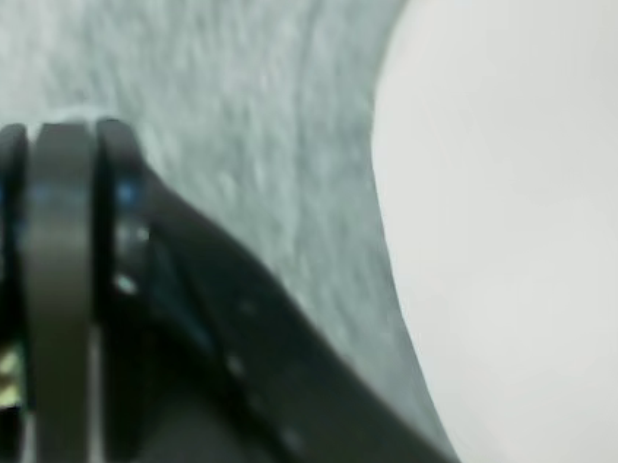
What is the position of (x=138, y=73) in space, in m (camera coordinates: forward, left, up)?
(0.186, 0.041, 0.037)

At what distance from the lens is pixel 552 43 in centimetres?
19.9

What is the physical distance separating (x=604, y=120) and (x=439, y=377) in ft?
0.23

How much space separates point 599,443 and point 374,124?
0.271 ft

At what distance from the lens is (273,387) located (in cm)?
7.3

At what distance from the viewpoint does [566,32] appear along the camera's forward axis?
0.20 metres

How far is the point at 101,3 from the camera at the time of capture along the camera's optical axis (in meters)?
0.19

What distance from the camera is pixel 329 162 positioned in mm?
188

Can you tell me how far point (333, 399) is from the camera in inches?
2.93

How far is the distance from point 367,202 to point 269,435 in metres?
0.12

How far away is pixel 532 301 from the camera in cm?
18.8

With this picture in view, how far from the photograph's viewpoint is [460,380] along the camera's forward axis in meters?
0.18

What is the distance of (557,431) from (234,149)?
3.61 inches

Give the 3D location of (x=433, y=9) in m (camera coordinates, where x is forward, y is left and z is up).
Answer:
(0.197, -0.027, 0.052)

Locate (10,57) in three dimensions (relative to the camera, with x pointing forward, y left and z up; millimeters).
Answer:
(183, 72, 42)

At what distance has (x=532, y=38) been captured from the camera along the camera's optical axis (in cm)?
19.9

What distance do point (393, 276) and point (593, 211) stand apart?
0.151ft

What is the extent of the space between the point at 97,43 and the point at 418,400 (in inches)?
4.31
